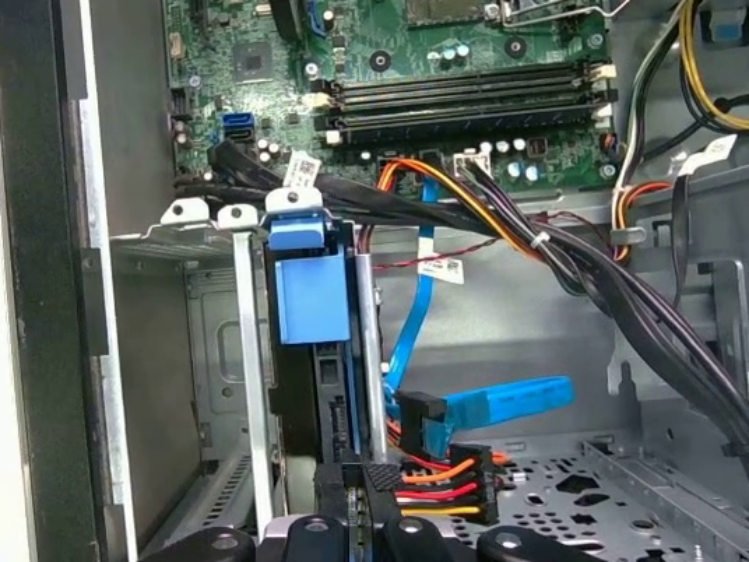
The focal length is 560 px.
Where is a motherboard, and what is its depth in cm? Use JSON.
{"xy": [357, 51], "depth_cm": 30.9}
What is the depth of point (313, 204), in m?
0.17
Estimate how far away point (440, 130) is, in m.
0.29
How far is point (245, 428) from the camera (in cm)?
32.3
